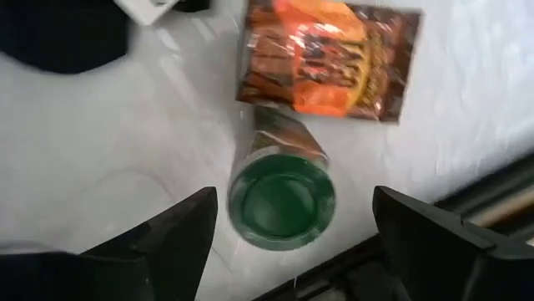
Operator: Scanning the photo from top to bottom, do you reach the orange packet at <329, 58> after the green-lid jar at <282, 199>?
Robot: No.
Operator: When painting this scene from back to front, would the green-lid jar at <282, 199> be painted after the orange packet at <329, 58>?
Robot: Yes.
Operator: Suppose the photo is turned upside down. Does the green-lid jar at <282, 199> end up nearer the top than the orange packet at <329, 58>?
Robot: Yes.
